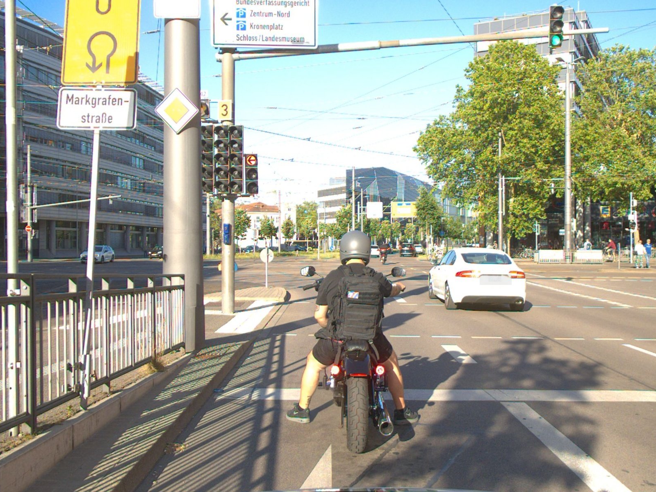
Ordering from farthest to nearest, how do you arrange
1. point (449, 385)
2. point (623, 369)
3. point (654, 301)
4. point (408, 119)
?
point (408, 119) → point (654, 301) → point (623, 369) → point (449, 385)

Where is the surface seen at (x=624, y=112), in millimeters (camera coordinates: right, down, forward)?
(28321, -12210, 62334)

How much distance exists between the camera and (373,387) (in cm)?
460

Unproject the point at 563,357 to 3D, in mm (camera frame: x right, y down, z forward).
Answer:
(3267, 1468, 9080)

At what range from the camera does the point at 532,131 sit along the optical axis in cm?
6013

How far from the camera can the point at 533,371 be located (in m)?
8.04

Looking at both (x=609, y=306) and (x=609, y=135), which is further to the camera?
(x=609, y=135)

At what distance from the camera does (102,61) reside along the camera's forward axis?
5305 millimetres

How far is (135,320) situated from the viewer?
6.20 meters

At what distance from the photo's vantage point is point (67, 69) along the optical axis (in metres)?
5.41

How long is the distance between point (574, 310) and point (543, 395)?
9.86 m

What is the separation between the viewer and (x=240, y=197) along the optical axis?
14110mm

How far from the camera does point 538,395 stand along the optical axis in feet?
22.1

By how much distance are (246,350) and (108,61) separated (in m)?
4.88

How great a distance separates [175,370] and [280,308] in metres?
8.09

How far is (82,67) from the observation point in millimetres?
5342

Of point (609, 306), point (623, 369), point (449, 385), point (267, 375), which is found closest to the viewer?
point (449, 385)

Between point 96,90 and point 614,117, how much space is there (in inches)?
2580

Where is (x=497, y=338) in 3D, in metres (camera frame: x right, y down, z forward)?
(2.78, 1.45, 10.81)

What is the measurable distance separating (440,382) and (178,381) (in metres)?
2.86

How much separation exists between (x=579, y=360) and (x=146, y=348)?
18.6 ft

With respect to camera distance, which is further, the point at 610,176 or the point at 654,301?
the point at 610,176

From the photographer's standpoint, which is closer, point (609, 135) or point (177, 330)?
point (177, 330)
